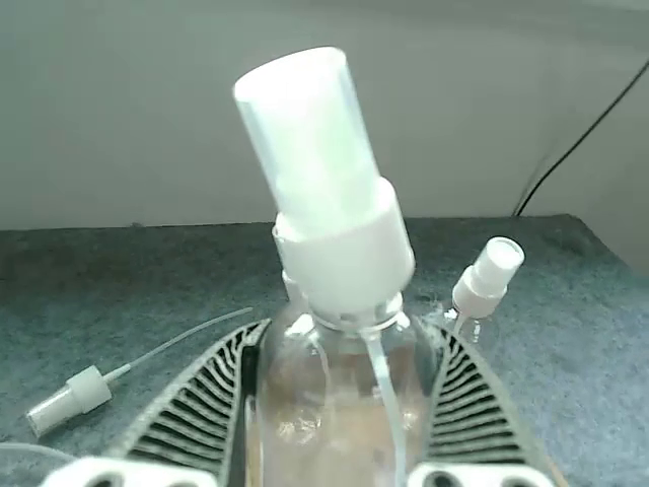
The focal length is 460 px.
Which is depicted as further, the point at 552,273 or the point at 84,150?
the point at 552,273

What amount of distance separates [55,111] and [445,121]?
353mm

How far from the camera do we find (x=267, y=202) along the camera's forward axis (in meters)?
0.471

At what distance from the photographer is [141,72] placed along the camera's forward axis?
1.220 feet

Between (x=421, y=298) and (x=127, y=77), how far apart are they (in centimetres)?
31.0

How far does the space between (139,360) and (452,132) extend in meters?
0.361

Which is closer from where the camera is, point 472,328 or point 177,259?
point 472,328

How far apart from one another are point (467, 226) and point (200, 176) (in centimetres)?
30.2

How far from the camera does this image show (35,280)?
368 mm

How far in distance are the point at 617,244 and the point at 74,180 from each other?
2.232 ft

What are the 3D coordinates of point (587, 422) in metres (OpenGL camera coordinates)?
(0.175, -0.124, -0.319)

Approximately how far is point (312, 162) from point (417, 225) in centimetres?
45.6

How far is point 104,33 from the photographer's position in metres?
0.350

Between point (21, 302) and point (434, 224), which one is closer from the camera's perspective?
point (21, 302)

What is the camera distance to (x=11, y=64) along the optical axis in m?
0.345

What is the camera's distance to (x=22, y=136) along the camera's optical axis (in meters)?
0.377

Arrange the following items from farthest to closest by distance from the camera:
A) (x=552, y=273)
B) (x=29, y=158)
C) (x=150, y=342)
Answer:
(x=552, y=273) → (x=29, y=158) → (x=150, y=342)

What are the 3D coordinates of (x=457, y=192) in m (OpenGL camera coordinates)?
(0.140, 0.059, -0.525)

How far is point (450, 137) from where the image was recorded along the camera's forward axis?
48.0 cm

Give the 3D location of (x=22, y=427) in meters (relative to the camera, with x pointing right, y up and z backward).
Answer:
(-0.184, -0.108, -0.267)

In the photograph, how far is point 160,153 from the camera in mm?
414

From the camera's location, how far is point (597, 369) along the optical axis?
0.363 meters

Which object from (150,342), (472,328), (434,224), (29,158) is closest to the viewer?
(472,328)
